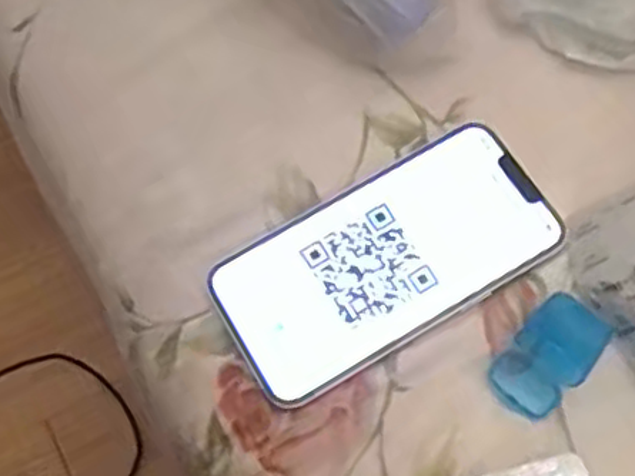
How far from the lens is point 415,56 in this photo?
373mm

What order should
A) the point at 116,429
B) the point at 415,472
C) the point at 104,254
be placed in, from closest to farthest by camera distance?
the point at 415,472, the point at 104,254, the point at 116,429

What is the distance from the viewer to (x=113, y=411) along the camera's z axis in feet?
2.841

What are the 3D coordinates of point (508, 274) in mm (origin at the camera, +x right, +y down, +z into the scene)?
(80, 15, 349)

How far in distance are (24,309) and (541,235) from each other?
27.12 inches

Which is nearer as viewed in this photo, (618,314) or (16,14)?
(618,314)

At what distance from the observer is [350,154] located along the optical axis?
37.2 centimetres

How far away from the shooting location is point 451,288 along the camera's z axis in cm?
34.7

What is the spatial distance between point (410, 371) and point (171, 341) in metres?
0.104

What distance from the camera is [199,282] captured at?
0.358m

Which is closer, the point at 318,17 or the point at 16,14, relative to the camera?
the point at 318,17

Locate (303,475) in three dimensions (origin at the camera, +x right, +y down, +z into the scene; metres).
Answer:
(-0.006, 0.095, 0.330)

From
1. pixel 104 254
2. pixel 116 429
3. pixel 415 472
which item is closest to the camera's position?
pixel 415 472

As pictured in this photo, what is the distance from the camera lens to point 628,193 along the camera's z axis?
1.137 feet

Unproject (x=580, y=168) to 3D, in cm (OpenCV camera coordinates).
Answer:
(11.6, -3.1, 36.8)

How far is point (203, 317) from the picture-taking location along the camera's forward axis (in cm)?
35.6

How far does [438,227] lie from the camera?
1.173 feet

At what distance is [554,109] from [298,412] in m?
0.181

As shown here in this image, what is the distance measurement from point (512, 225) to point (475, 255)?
0.071 ft

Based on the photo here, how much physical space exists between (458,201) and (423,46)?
71mm

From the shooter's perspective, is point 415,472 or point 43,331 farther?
point 43,331

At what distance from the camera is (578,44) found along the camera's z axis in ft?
1.261

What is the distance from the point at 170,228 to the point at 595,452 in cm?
20.2
